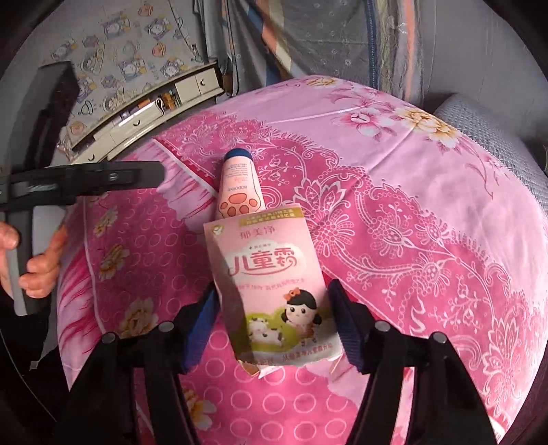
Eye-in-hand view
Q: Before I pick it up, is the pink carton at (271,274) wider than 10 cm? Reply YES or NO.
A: NO
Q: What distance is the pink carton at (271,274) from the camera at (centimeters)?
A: Somewhere near 11.2 cm.
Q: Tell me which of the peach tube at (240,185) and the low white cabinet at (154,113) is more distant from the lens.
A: The low white cabinet, by depth.
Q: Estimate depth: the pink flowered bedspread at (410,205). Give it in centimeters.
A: It's roughly 17.0 cm from the lens.
